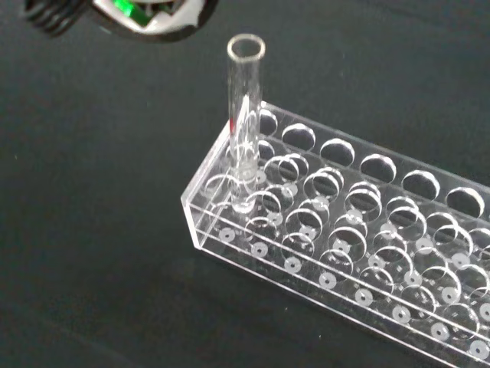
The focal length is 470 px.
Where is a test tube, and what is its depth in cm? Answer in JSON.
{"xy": [246, 47], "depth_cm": 19.9}
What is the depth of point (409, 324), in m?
0.284
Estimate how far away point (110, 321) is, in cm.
28.9
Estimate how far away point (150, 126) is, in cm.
35.7
